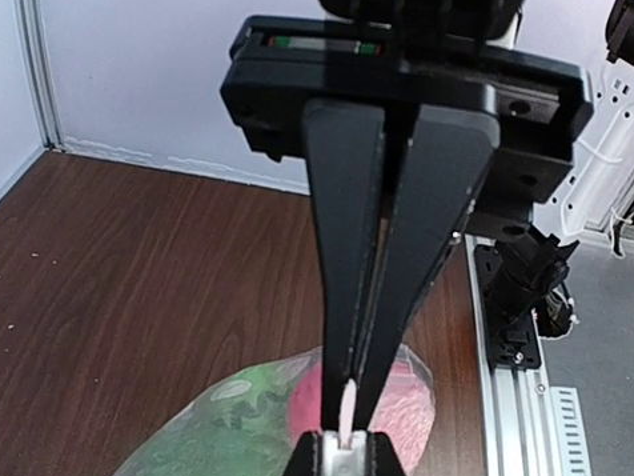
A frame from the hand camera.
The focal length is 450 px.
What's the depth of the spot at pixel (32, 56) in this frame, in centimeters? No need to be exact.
That's 59 centimeters.
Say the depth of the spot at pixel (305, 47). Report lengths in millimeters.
112 millimeters.
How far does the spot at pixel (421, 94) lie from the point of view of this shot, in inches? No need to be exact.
4 inches or so.
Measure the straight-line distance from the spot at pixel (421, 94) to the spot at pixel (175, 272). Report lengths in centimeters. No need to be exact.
roughly 48 centimeters
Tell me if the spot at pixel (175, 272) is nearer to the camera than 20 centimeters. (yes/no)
no
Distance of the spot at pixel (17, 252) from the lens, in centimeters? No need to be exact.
51 centimeters or so.
